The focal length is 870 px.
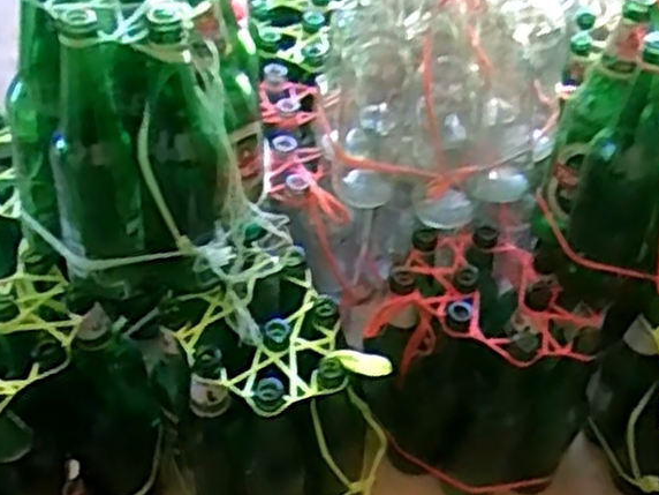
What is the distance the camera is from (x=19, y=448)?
77.6 cm

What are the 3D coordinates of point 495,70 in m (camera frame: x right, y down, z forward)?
(0.160, -0.167, 0.838)

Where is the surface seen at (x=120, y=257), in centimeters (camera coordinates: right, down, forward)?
(-17.6, 1.0, 74.8)

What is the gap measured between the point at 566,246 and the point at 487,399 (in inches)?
6.95

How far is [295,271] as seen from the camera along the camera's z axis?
0.832 meters

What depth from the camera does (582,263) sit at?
825mm

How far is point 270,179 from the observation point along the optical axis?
94.8cm

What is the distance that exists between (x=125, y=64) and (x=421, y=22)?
0.289 meters

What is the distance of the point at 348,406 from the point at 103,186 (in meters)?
0.298

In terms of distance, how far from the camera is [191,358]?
2.558ft

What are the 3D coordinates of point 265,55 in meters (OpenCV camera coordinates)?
(-0.075, -0.227, 1.075)

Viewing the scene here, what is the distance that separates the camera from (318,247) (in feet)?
3.488

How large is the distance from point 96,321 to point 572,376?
1.510 feet

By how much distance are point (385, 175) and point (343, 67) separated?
4.66 inches

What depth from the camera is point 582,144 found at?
797mm

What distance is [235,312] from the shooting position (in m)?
0.811

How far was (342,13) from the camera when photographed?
883 millimetres

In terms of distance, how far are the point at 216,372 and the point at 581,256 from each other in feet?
1.204
